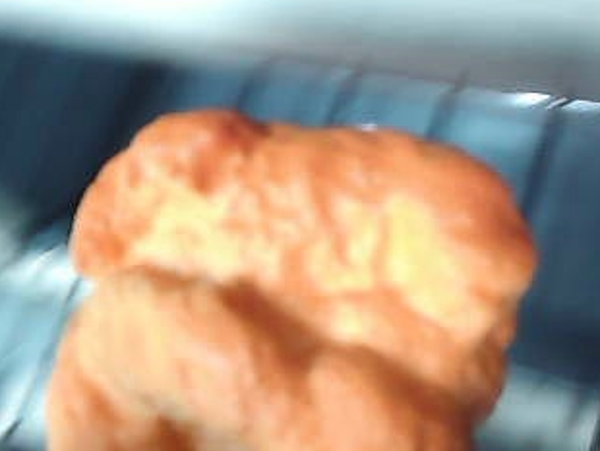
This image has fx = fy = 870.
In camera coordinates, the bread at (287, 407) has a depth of 8 cm.
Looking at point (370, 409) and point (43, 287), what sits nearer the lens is point (370, 409).
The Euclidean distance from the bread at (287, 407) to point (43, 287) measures 17 cm.
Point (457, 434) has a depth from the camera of 8 cm.
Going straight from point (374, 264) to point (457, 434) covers 2 cm.
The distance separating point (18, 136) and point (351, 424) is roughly 19 cm.
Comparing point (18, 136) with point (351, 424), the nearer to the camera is point (351, 424).
